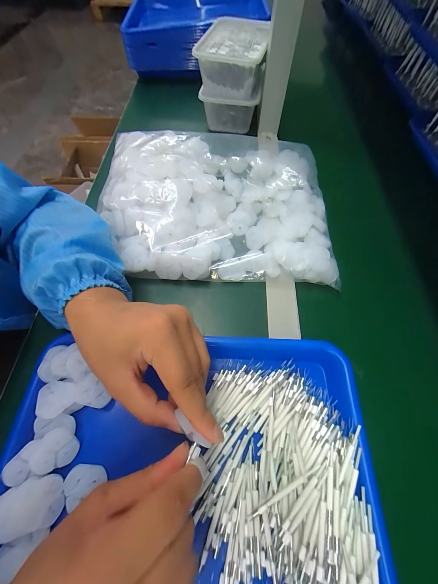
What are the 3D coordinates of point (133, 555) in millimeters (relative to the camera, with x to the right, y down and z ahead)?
(-42, 129, 115)

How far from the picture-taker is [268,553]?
0.630 feet

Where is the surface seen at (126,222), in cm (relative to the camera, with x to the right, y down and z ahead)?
(-13.1, -9.8, 33.3)

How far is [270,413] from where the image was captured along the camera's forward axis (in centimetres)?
23.4

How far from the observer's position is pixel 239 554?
0.194m

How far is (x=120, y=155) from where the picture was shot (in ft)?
1.211

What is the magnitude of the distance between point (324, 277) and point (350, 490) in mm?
222

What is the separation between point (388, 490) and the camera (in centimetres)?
61.3

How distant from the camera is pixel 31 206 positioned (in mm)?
264

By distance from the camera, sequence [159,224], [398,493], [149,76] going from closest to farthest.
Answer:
[159,224] < [149,76] < [398,493]

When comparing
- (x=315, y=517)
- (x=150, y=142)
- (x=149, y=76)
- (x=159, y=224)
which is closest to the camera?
(x=315, y=517)

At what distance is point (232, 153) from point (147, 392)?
398 mm

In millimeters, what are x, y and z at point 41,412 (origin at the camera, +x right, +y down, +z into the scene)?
(-171, 116, 225)

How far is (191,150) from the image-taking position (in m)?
0.388

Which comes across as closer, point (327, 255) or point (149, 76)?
point (327, 255)

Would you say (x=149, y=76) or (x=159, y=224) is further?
(x=149, y=76)

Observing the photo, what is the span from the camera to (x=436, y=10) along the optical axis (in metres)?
0.495

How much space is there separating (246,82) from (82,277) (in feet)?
1.383

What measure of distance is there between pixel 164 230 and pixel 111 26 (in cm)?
234.5

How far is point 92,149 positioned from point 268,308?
34.07 inches

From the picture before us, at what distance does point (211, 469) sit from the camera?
0.734 ft

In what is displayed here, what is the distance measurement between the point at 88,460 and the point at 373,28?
128.7cm

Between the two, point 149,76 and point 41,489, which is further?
point 149,76
